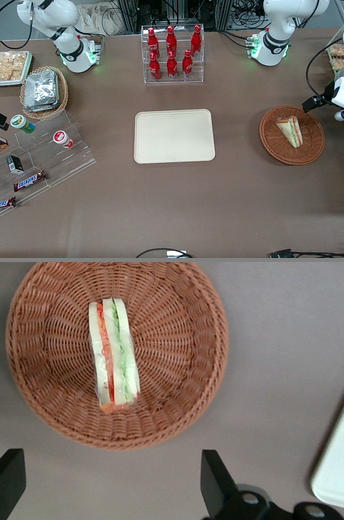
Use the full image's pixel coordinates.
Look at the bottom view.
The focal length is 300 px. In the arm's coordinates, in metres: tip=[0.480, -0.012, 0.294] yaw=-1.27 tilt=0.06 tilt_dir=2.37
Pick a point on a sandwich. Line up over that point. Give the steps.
Sandwich: pixel (113, 354)
Where the gripper would land: (134, 369)
Gap right in the picture ≈ -0.026 m
Gap up in the picture ≈ 0.017 m
Picture right, in the arm's axes = (cos(yaw), sin(yaw)) = (cos(-1.27), sin(-1.27)) = (0.296, -0.955)
Picture up, in the arm's axes = (-sin(yaw), cos(yaw)) = (0.955, 0.296)
Move = gap right × picture right + gap up × picture up = -0.026 × (0.296, -0.955) + 0.017 × (0.955, 0.296) = (0.009, 0.030) m
New position = tip + move = (0.480, -0.012) + (0.009, 0.030) = (0.489, 0.018) m
Distance to move = √(0.009² + 0.030²) = 0.031 m
Lined up to begin with (within 0.02 m)? 0.031 ≥ 0.02, so no
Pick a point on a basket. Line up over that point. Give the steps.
Basket: pixel (183, 315)
Where the gripper would land: (134, 369)
Gap right in the picture ≈ 0.065 m
Gap up in the picture ≈ 0.058 m
Picture right, in the arm's axes = (cos(yaw), sin(yaw)) = (cos(-1.27), sin(-1.27)) = (0.296, -0.955)
Picture up, in the arm's axes = (-sin(yaw), cos(yaw)) = (0.955, 0.296)
Move = gap right × picture right + gap up × picture up = 0.065 × (0.296, -0.955) + 0.058 × (0.955, 0.296) = (0.075, -0.045) m
New position = tip + move = (0.480, -0.012) + (0.075, -0.045) = (0.555, -0.057) m
Distance to move = √(0.075² + (-0.045)²) = 0.087 m
Lined up to begin with (within 0.02 m)? 0.087 ≥ 0.02, so no
